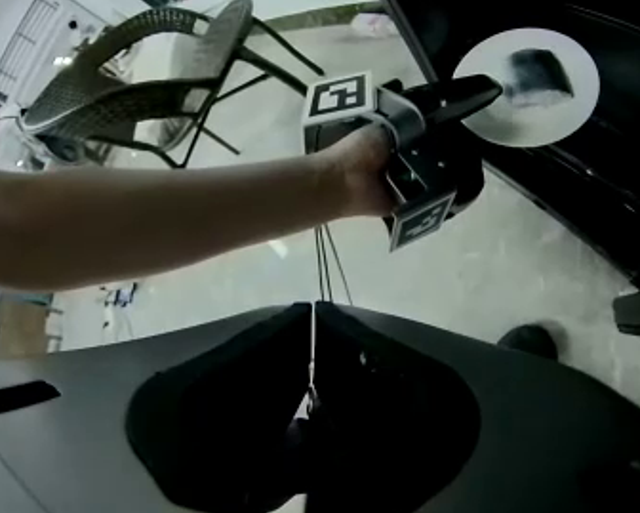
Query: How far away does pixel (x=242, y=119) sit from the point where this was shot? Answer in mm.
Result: 1045
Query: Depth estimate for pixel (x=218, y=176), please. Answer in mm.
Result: 186
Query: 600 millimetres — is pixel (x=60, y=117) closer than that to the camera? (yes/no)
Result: Yes
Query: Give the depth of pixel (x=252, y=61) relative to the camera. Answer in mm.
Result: 413
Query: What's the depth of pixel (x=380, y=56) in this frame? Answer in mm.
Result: 670
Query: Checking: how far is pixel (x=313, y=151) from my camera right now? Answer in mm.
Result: 247
